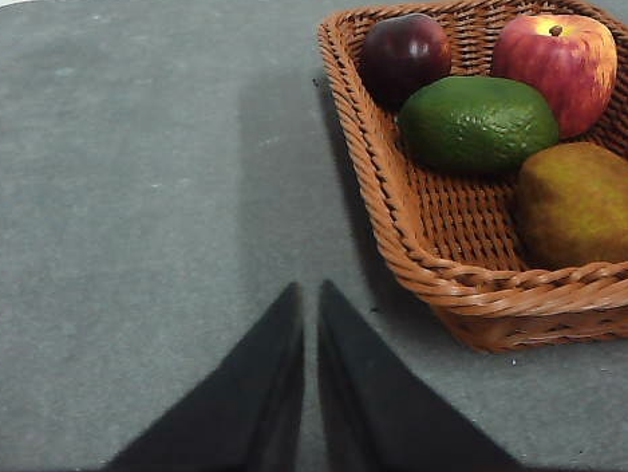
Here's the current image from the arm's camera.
**Question:** If the photo were rotated 180 degrees, would the red-and-yellow apple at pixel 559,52 be to the right or left of the green fruit at pixel 463,125?
**Answer:** left

**Question:** A scanner reads this picture one horizontal line at a time, beginning with the top line. Which of the red-and-yellow apple or the green fruit at pixel 463,125 does it reach first?
**Answer:** the red-and-yellow apple

**Question:** To give the red-and-yellow apple more sideways clearance from the green fruit at pixel 463,125, which way should the red-and-yellow apple be slid in the image, right or left?
**Answer:** right

